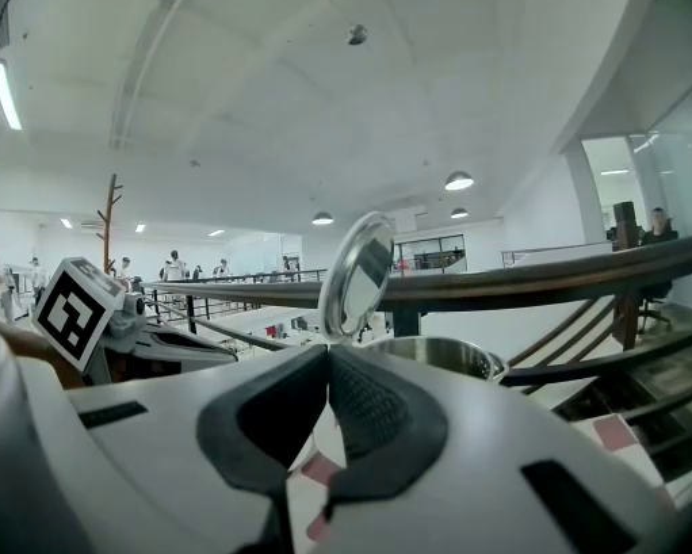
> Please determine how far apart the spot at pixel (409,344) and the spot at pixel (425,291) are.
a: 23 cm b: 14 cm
a
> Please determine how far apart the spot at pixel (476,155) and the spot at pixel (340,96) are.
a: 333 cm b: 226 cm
a
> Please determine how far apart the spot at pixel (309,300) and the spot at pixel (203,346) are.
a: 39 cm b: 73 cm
a
